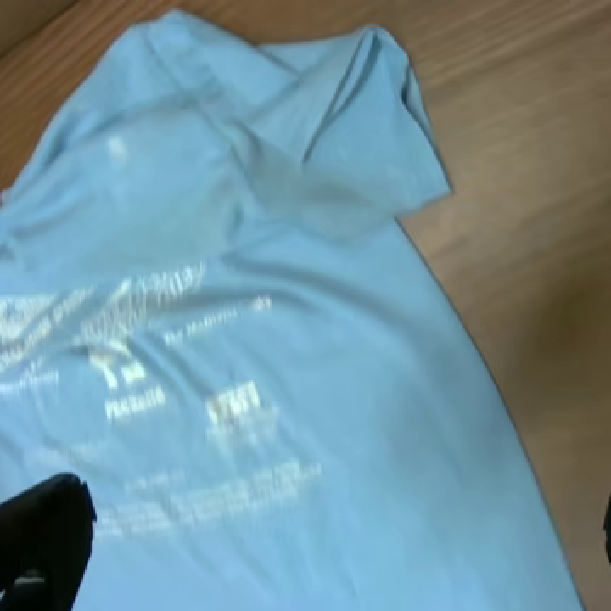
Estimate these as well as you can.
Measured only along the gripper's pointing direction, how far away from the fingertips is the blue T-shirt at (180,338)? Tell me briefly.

Roughly 0.273 meters.

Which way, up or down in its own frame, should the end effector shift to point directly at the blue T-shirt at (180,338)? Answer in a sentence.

You'd move down.

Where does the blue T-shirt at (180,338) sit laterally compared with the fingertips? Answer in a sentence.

It comes to 0.121 meters left.

